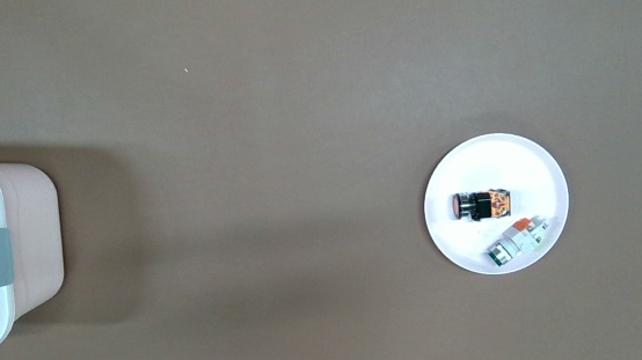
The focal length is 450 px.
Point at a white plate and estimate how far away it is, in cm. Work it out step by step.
Pixel: (491, 161)
Edge pixels: (424, 203), (568, 203)
Size in pixels = 568 - 424 = 144 px
Real size ≈ 18.5 cm
Distance = focal length × real size / size in pixels = 450 × 18.5 / 144 = 57.8 cm
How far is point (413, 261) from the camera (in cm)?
61.4
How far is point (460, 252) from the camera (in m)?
0.602
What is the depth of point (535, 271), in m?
0.606
